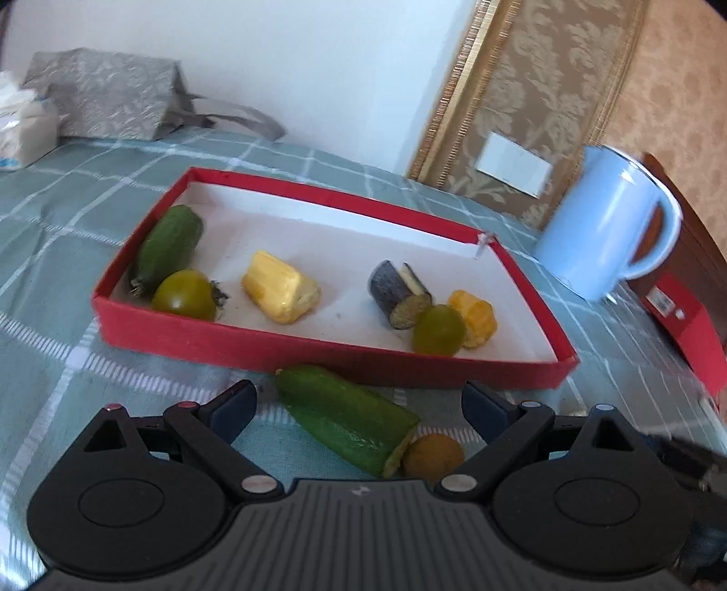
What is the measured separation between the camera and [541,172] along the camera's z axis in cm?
64.7

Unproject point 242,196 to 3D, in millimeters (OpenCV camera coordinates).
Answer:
(-106, -96, 286)

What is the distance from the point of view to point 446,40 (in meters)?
0.540

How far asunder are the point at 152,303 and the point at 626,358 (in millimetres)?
508

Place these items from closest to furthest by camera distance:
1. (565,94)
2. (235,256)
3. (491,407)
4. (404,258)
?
(491,407)
(235,256)
(404,258)
(565,94)

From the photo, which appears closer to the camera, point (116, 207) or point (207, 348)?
point (207, 348)

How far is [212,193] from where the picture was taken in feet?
0.906

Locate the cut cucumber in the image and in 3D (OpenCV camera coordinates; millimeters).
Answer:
[348,421], at (-5, 49, 135)

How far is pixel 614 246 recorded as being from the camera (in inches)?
16.07

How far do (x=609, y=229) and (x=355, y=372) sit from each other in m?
0.465

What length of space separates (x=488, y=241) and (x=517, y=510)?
0.345 m

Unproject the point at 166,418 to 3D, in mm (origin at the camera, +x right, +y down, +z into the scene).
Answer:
(-54, 33, 81)

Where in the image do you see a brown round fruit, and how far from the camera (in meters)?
[434,455], 0.140 meters

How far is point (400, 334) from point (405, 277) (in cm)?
3.9

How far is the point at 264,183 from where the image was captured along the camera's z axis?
0.288 meters

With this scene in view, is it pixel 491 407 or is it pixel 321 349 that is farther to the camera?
pixel 321 349

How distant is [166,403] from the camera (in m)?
0.136

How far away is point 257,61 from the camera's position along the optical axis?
55.1 centimetres

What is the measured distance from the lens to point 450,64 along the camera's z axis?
505 mm
